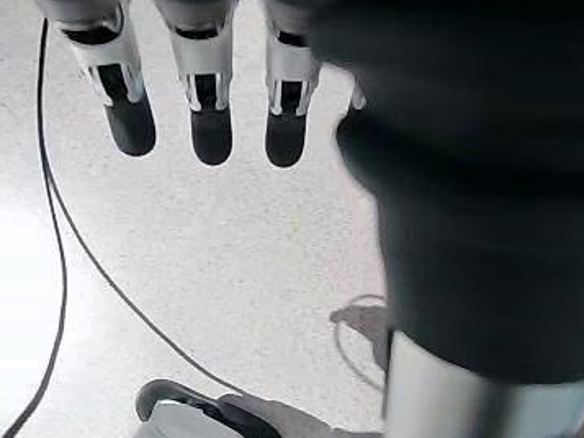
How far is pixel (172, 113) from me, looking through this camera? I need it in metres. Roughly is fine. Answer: It's about 0.69m away.
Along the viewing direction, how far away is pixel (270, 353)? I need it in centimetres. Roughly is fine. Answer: 62cm or so.
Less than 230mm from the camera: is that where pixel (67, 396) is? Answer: nope
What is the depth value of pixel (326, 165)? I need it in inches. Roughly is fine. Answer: 28in from the camera.
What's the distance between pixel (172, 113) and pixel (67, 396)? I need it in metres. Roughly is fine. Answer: 0.39m
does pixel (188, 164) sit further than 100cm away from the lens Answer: nope
